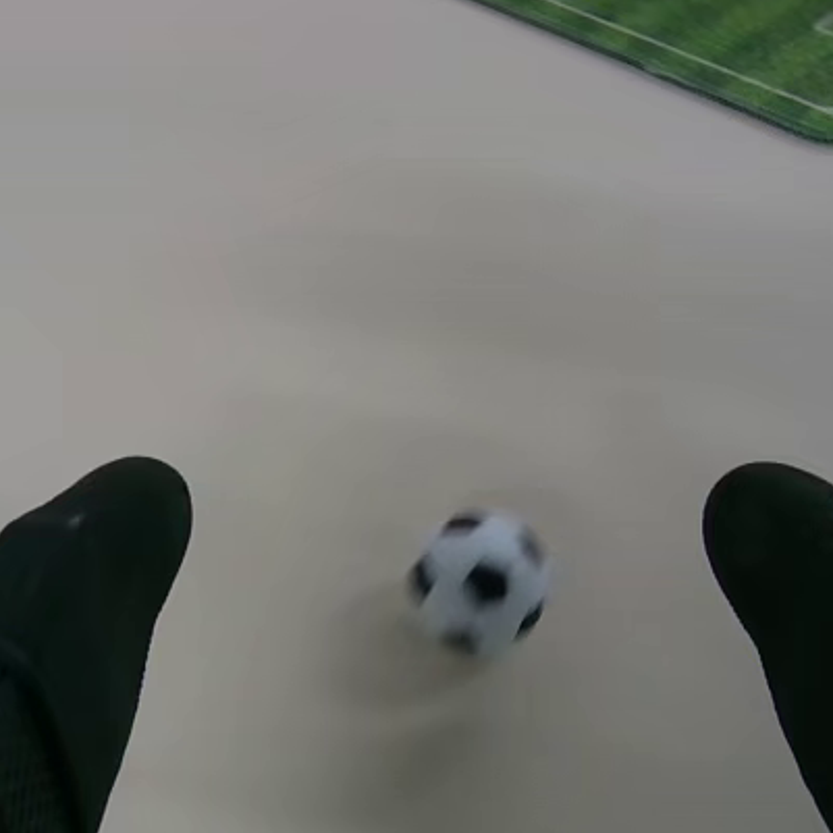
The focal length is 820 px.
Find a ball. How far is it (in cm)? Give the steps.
Position in the image: (480, 580)
Opposite edges: (442, 640), (525, 523)
Size in pixels = sqrt((525 - 442)**2 + (640 - 523)**2) = 143 px
True size ~ 2.2 cm
Distance from the camera = focal length * true size / size in pixels = 820 * 2.2 / 143 = 12.6 cm
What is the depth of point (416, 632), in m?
0.129
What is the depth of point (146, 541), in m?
0.091
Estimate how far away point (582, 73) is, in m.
0.241
